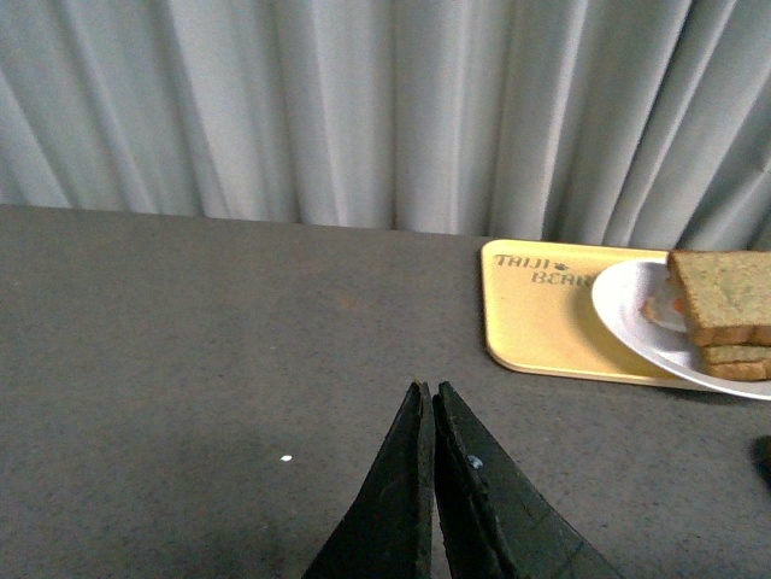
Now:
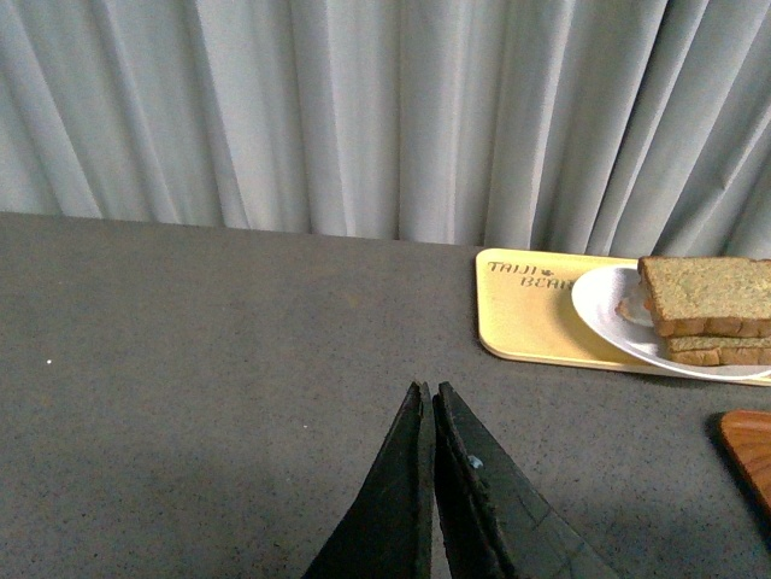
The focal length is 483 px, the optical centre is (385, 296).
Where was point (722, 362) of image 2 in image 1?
[768, 376]
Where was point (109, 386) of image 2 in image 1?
[63, 408]
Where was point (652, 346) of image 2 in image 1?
[684, 355]
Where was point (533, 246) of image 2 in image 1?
[544, 236]
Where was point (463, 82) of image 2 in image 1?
[467, 52]
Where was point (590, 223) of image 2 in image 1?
[609, 211]
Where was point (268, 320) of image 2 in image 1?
[248, 325]
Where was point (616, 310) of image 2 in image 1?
[641, 312]
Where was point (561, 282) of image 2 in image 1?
[578, 278]
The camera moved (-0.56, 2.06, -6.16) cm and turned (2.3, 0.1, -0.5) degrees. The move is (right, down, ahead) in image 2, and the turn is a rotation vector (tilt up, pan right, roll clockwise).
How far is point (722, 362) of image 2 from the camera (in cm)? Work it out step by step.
Match in image 1: (768, 376)
Lens distortion: small
Corrected for the turn = (768, 376) rotated by (-2.3, -0.1, 0.5) degrees = (769, 399)
Disparity in x = 769 - 722 = 47 px
Pixels from centre = 769 - 385 = 384 px
Depth = (focal length * move right - pixels from centre * move ahead) / disparity = (483 * (-0.56) - 384 * (-6.16)) / 47 = (-270.48 - (-2365.44)) / 47 = 2094.96 / 47 = 44.6 cm
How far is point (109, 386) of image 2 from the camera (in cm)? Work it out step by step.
Match in image 1: (63, 408)
Lens distortion: small
Corrected for the turn = (63, 408) rotated by (-2.3, -0.1, 0.5) degrees = (57, 426)
Disparity in x = 57 - 109 = -52 px
Pixels from centre = 57 - 385 = -328 px
Depth = (focal length * move right - pixels from centre * move ahead) / disparity = (483 * (-0.56) - (-328) * (-6.16)) / (-52) = (-270.48 - 2020.48) / (-52) = -2290.96 / (-52) = 44.1 cm
